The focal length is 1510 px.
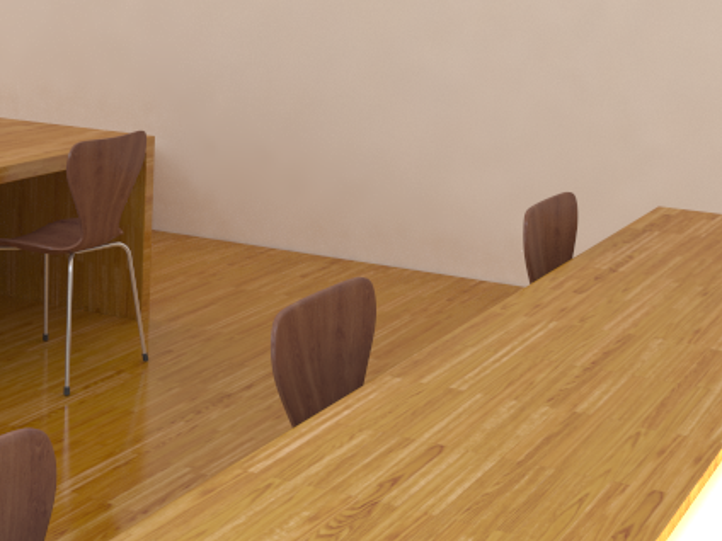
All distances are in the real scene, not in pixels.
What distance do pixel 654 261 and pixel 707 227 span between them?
0.48 meters

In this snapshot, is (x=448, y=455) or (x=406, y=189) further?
(x=406, y=189)

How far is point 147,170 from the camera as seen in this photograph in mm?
4769

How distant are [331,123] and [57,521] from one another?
9.66 feet

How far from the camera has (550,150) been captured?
5571 millimetres

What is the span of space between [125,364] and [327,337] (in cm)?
198

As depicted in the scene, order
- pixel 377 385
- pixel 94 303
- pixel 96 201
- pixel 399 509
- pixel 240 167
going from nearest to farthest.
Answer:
pixel 399 509 → pixel 377 385 → pixel 96 201 → pixel 94 303 → pixel 240 167

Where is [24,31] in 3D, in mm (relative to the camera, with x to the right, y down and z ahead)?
(-1451, -1036, 6404)

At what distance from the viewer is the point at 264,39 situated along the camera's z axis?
5949mm

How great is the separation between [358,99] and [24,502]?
4.22 meters

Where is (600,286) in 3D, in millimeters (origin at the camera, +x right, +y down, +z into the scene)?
(470, 31, 3066)

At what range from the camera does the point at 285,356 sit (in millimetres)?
2348

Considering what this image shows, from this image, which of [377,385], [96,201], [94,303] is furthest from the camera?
[94,303]

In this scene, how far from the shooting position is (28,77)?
254 inches

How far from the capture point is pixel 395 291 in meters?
5.49

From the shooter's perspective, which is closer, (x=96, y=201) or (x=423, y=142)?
(x=96, y=201)

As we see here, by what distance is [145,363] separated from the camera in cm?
442

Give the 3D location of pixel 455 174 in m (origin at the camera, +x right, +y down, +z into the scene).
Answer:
(0.35, -0.36, 5.74)

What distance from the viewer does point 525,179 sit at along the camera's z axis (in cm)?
563

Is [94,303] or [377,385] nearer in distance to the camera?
[377,385]

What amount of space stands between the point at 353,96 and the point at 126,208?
52.7 inches

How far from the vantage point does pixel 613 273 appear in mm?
3196

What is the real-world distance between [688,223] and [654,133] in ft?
5.48
